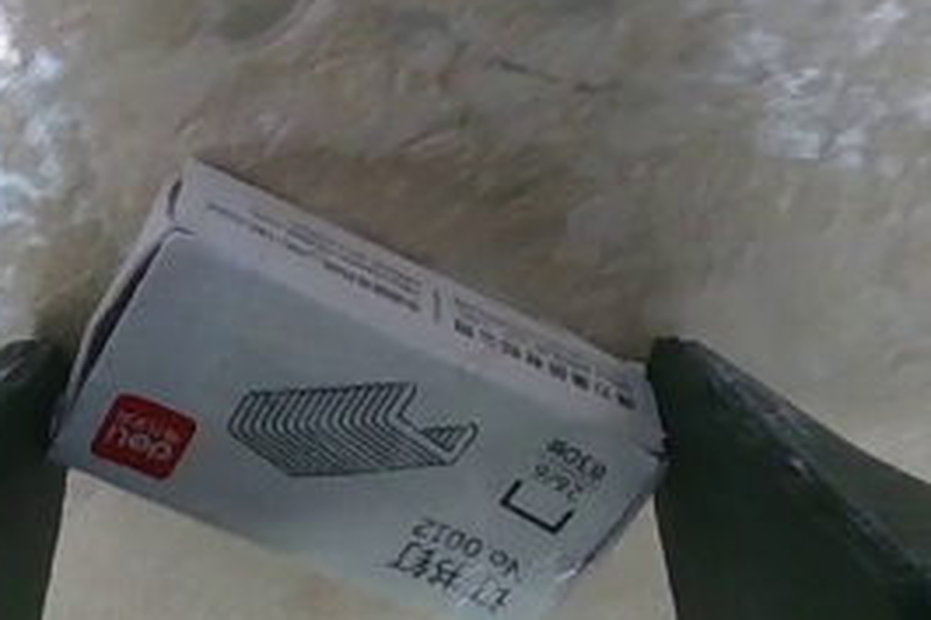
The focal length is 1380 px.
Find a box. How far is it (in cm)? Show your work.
Pixel: (285, 380)
Opposite edges: (106, 300), (614, 537)
Size in pixels = sqrt((614 - 106)**2 + (537 - 300)**2) = 561 px
True size ~ 5.7 cm
Distance from the camera = focal length * true size / size in pixels = 1380 * 5.7 / 561 = 14.0 cm
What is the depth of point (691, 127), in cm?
13.8
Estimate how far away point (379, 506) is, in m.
0.139
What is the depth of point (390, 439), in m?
0.135
